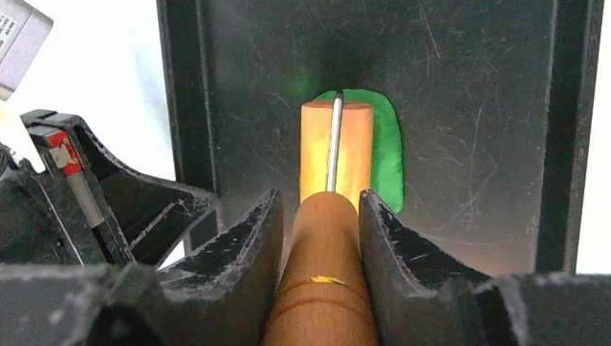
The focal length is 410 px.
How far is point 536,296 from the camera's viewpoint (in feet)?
0.112

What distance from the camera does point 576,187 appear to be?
0.213m

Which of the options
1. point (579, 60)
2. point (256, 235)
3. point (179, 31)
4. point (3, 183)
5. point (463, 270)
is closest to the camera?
point (463, 270)

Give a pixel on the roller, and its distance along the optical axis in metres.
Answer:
[353,160], 0.202 metres

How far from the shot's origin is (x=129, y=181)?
21.5 cm

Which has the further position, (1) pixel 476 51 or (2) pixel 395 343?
(1) pixel 476 51

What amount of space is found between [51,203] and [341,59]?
0.159 metres

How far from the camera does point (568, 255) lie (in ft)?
0.735

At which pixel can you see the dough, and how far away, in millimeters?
(388,155), 236 millimeters

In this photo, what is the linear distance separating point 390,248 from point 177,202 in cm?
18.6

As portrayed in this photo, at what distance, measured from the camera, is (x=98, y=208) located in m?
0.194

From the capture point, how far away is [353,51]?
9.02 inches

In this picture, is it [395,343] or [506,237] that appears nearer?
[395,343]

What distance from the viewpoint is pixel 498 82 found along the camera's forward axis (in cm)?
21.0

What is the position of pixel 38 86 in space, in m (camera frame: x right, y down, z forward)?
(-0.200, -0.065, 0.311)

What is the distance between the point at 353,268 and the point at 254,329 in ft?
0.102

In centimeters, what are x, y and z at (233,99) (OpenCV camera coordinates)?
(-4.5, -4.7, 26.2)

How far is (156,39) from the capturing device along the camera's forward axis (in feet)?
0.877

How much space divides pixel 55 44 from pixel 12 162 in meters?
0.170
